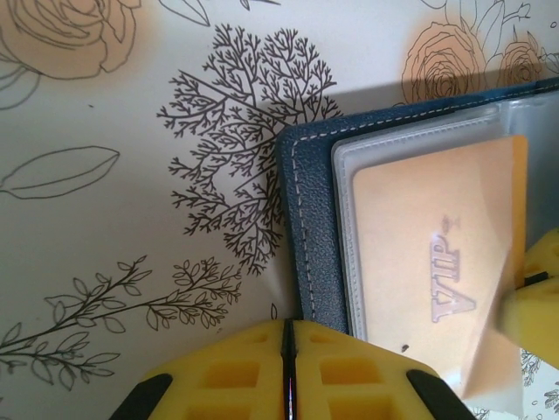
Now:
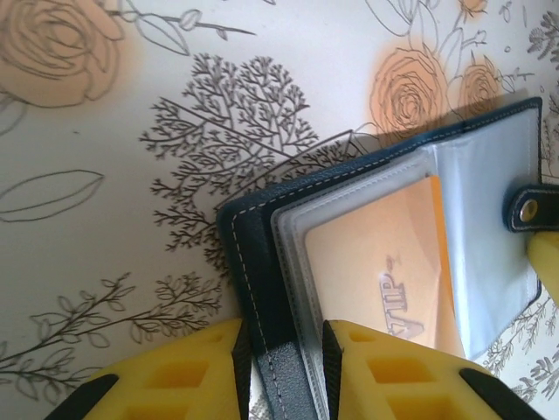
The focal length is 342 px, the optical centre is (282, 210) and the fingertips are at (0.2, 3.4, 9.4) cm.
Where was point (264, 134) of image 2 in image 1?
[288, 112]
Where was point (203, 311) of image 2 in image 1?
[222, 298]
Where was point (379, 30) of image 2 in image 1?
[413, 2]
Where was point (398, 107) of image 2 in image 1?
[432, 86]
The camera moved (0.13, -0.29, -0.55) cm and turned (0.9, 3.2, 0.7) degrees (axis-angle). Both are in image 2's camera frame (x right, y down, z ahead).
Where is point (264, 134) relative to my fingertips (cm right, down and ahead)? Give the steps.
Match in image 1: (288, 112)
Lens distortion: small
With the camera's turn undone = (288, 112) rotated by (-0.9, -3.2, -0.7) degrees = (268, 118)
Shift in y = 118 - 134 = -16 px
Pixels from centre = 118 - 210 = -92 px
Depth = (focal length * move down - pixels from centre * move ahead) / shift = (342 * (-0.29) - (-92) * (-0.55)) / (-16) = (-99.18 - 50.6) / (-16) = -149.78 / (-16) = 9.4 cm
Right of the camera = (x - centre x) * depth / focal length = (264 - 282) * 9.4 / 342 = -0.5 cm
Down from the camera = (y - centre y) * depth / focal length = (134 - 210) * 9.4 / 342 = -2.1 cm
Offset = (right, down, depth) - fingertips = (-0.5, -2.1, 9.4) - (0.2, 3.4, 9.4) = (-0.7, -5.5, 0.0) cm
Between the fingers? no
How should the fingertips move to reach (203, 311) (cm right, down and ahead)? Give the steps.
Match in image 1: (222, 298)
Lens distortion: small
With the camera's turn undone = (222, 298) rotated by (-0.9, -3.2, -0.7) degrees = (203, 306)
Shift in y = 306 - 311 = -5 px, too small to triangulate
Estimated depth ~ 8.9 cm
Right of the camera = (x - centre x) * depth / focal length = (203 - 282) * 8.9 / 342 = -2.1 cm
Down from the camera = (y - centre y) * depth / focal length = (311 - 210) * 8.9 / 342 = 2.6 cm
Offset = (right, down, depth) - fingertips = (-2.1, 2.6, 8.9) - (0.2, 3.4, 9.4) = (-2.3, -0.8, -0.5) cm
Between the fingers? maybe
